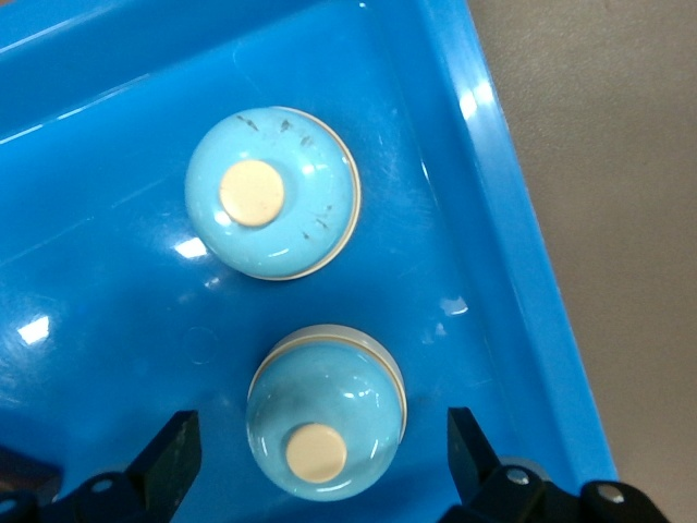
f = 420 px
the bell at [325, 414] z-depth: 14.1 centimeters
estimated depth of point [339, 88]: 16.4 centimeters
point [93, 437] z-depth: 18.8 centimeters
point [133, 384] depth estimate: 18.4 centimeters
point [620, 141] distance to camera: 16.6 centimeters
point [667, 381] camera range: 17.7 centimeters
